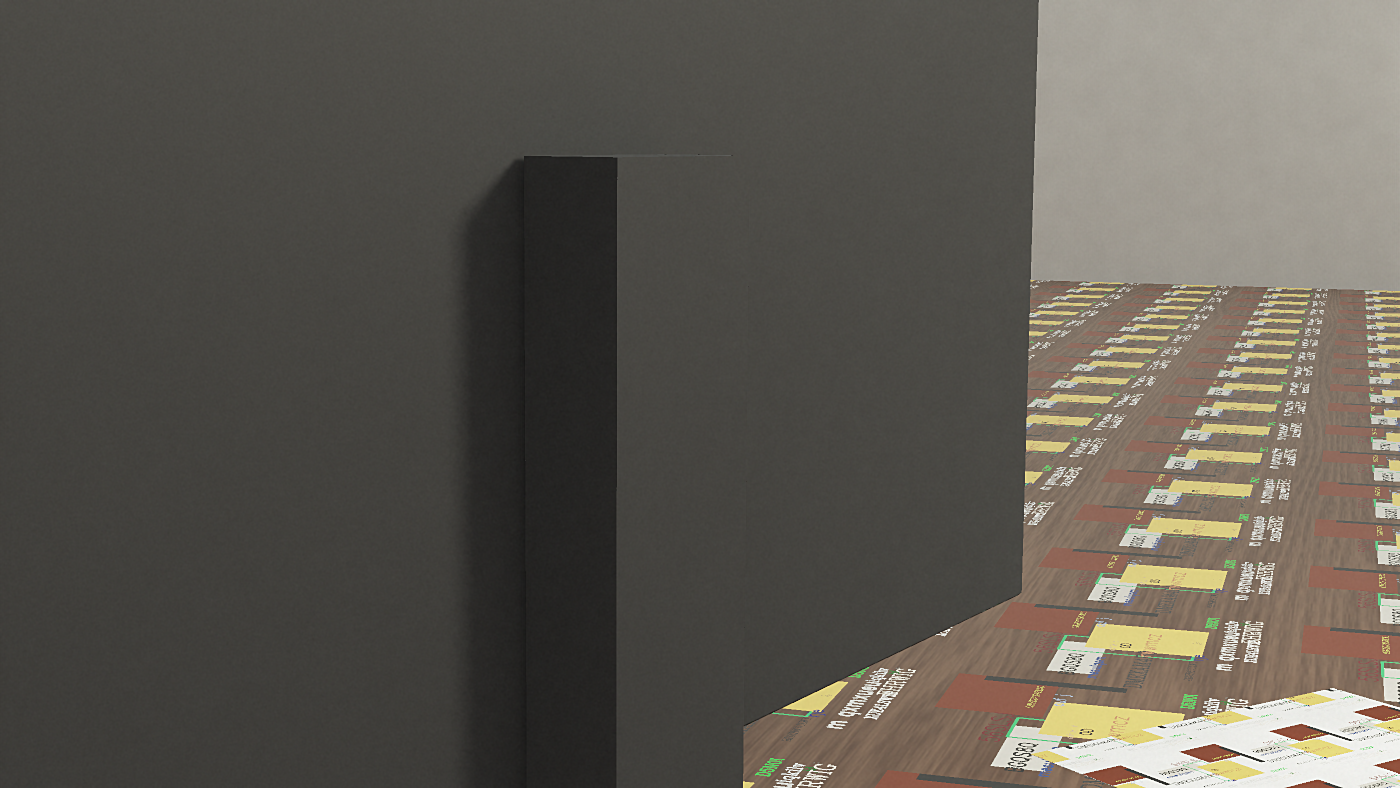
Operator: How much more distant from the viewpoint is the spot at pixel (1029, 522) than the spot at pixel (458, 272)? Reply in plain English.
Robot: Depth difference is 41.2 inches.
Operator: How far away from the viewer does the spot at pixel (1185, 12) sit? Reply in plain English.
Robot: 147.0 inches.
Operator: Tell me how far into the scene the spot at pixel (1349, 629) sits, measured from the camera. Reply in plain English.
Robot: Estimated at 45.7 inches.
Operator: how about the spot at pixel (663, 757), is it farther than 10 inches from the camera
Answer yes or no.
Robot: Yes.
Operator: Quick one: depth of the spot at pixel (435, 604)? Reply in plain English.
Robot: Approximately 16.8 inches.
